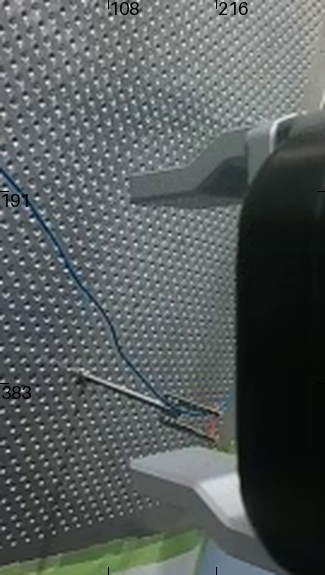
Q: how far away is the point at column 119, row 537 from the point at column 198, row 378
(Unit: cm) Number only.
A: 22.1
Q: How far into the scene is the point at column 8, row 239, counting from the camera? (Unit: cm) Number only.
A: 64.1
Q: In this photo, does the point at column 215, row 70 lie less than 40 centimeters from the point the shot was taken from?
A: No
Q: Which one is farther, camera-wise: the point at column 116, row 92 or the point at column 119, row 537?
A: point at column 119, row 537
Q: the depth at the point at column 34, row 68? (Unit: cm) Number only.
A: 62.0
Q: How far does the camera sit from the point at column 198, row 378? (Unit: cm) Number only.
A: 97.1
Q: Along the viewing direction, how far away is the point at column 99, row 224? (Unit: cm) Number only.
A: 73.5
